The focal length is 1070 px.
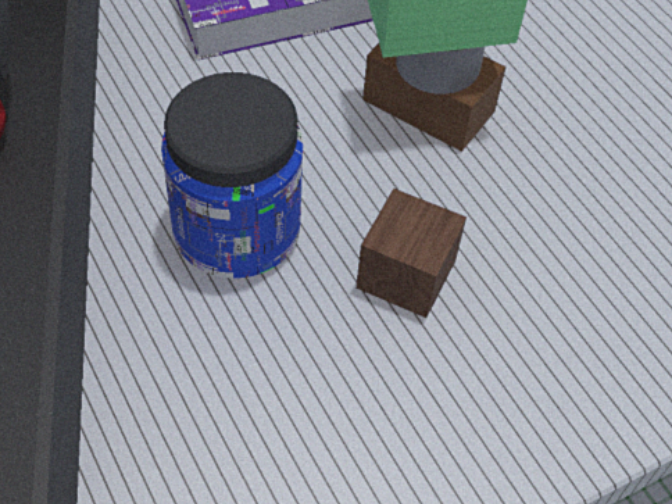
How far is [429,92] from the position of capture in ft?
2.030

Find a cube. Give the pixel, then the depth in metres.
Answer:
[410, 252], 0.555 metres

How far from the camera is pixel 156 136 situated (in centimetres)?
64.5

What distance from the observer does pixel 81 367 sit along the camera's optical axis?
1.794 feet

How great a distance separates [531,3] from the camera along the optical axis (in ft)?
2.369

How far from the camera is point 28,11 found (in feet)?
2.286

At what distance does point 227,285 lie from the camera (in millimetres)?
587

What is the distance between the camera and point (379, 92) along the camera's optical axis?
0.652 m

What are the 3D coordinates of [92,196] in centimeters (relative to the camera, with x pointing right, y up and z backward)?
(-14.2, 3.2, -61.7)

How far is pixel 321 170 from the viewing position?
25.03 inches
